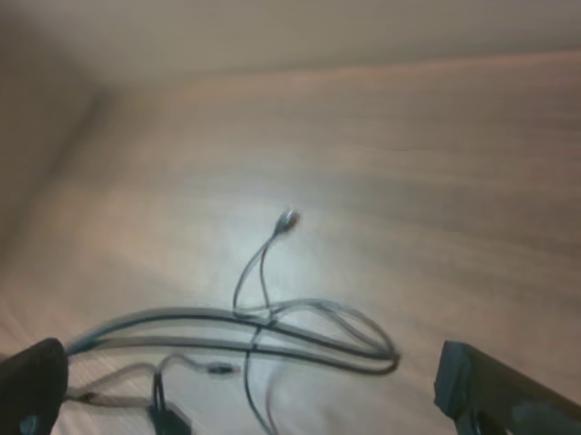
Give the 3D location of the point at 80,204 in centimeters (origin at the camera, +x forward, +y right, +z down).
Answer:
(77.4, -43.4, -2.6)

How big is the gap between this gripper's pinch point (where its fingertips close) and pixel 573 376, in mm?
323

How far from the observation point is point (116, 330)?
0.555 m

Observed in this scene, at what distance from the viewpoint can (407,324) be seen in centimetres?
38.4

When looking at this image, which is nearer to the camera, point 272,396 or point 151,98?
point 272,396

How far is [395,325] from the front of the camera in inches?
15.30

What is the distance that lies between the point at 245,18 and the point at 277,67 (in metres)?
0.100

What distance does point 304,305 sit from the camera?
1.450ft

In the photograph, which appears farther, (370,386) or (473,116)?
(473,116)

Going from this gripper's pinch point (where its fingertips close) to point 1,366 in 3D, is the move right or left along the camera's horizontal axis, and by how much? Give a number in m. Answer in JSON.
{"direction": "left", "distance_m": 0.046}

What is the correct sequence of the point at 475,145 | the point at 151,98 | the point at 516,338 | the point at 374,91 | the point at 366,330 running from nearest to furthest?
the point at 516,338
the point at 366,330
the point at 475,145
the point at 374,91
the point at 151,98

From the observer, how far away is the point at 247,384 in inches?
16.77

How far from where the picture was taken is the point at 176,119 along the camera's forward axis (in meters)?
0.754

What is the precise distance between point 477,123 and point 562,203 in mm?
127

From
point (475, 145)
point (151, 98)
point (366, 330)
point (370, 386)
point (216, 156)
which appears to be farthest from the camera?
point (151, 98)

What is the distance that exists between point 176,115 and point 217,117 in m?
0.121

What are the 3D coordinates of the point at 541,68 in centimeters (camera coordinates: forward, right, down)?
(45.1, 27.4, -16.4)

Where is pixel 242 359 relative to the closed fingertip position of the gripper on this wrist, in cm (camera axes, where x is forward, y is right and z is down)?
(34.9, -4.7, 12.7)

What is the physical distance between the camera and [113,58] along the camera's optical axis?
83.3cm

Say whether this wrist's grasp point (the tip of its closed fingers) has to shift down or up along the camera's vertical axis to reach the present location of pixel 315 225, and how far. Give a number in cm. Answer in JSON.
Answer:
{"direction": "up", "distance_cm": 2.5}

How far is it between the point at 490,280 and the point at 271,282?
0.230 meters

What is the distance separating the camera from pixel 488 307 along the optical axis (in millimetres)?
361

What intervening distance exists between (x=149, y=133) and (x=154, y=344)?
1.465 ft

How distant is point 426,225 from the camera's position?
42.3 cm

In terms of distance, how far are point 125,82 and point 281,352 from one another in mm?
776

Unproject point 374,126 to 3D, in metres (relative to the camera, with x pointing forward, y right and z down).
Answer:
(0.519, 0.108, -0.118)

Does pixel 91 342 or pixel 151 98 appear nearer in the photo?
pixel 91 342
